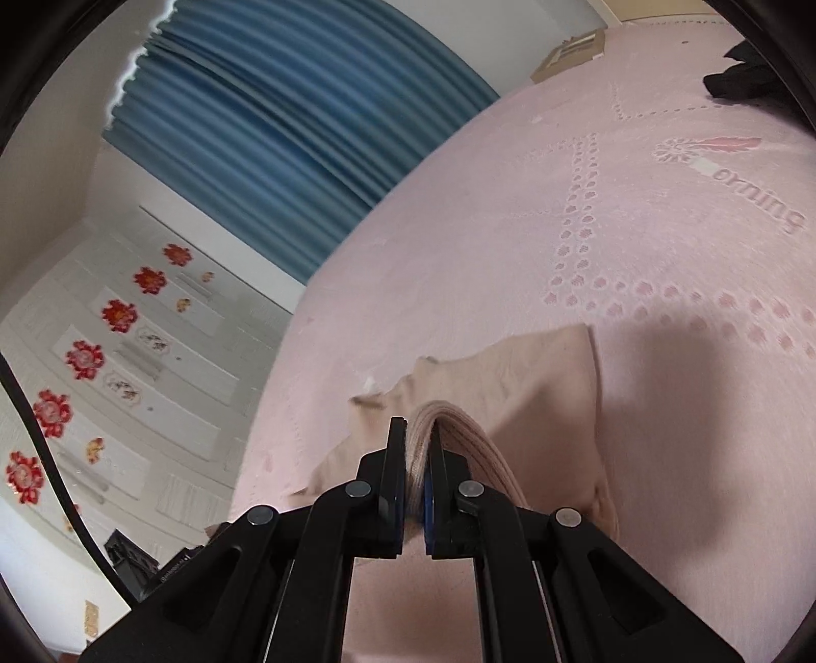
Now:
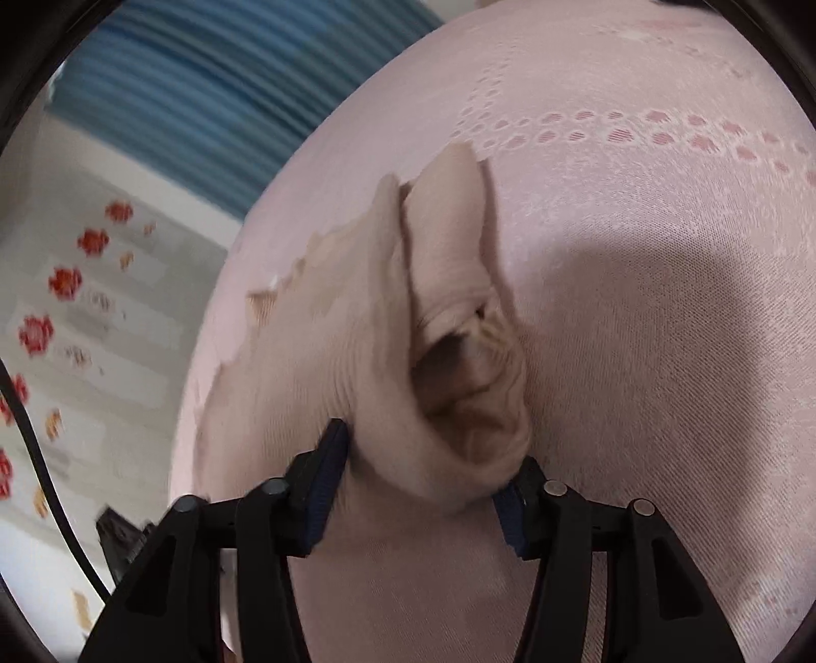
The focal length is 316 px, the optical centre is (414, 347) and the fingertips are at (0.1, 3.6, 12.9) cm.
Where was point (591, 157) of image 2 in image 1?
[676, 348]
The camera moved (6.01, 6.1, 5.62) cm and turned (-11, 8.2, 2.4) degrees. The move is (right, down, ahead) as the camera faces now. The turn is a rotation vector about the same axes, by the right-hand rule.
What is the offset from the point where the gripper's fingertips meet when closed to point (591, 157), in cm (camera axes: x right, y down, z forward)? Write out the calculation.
In image 1: (676, 348)
Lens distortion: too large to triangulate
Estimated depth ≈ 12.4 cm
Right of the camera ≈ 9.4 cm
Down from the camera ≈ -10.0 cm
Offset = (right, down, depth) - fingertips = (9.4, -10.0, 12.4) - (0.1, 3.6, 12.9) = (9.3, -13.6, -0.5) cm
Is that point where the fingertips would close? no
